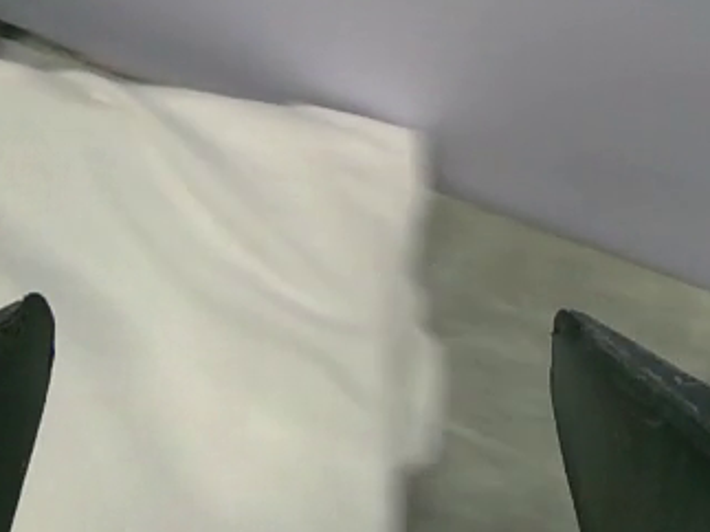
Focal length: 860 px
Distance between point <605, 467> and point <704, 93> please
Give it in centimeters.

19.2 cm.

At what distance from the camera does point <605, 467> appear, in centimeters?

12.1 cm.

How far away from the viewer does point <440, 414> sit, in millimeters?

371 mm.

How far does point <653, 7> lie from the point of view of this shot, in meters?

0.248 m.

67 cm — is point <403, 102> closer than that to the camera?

Yes.

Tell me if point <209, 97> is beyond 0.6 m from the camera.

No.

